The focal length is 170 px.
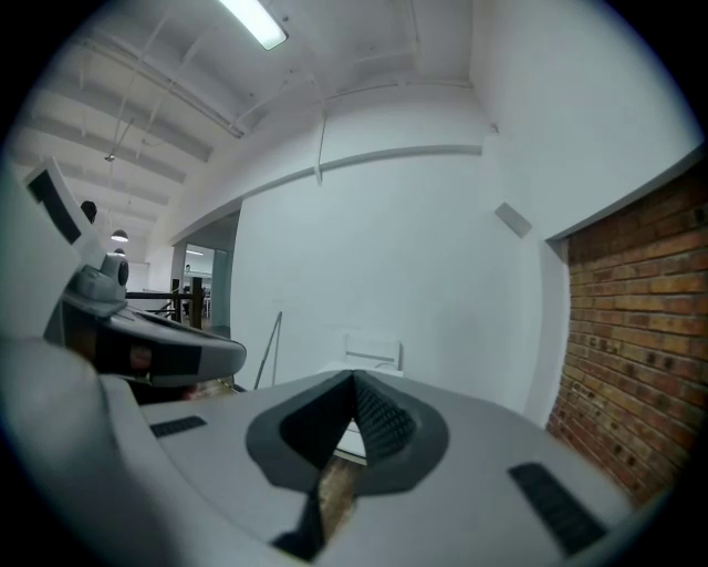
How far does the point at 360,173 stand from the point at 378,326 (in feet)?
3.56

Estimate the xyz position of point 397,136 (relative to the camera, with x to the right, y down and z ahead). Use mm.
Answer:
(313, -1101, 977)

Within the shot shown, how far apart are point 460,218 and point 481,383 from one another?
998mm

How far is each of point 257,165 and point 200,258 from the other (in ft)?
14.96

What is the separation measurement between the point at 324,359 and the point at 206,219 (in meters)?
2.55

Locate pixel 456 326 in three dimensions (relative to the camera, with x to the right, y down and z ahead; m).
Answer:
(0.571, 0.230, 0.850)

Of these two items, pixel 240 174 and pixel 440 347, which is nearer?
pixel 440 347

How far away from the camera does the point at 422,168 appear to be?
95.9cm

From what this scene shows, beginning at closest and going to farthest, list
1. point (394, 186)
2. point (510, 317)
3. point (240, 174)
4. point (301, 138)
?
point (510, 317)
point (394, 186)
point (301, 138)
point (240, 174)

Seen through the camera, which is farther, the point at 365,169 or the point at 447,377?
the point at 365,169

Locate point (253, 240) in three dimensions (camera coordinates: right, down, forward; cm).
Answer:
(-95.3, -42.0, 140.6)

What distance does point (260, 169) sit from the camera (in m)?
1.40

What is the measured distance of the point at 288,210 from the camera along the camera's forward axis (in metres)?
1.29

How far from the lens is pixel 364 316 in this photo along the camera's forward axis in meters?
1.03

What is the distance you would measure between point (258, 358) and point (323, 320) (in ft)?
2.61

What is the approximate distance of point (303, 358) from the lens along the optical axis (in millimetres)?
1151

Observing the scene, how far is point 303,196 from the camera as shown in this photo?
1.25 meters

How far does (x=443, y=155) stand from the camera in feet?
3.00

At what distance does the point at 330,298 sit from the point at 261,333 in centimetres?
74.4

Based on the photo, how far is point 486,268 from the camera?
81.4 centimetres

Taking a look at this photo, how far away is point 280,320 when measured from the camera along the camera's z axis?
1.24 m

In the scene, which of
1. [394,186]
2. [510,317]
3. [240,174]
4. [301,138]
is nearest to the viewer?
[510,317]

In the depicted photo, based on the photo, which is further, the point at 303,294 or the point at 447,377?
the point at 303,294
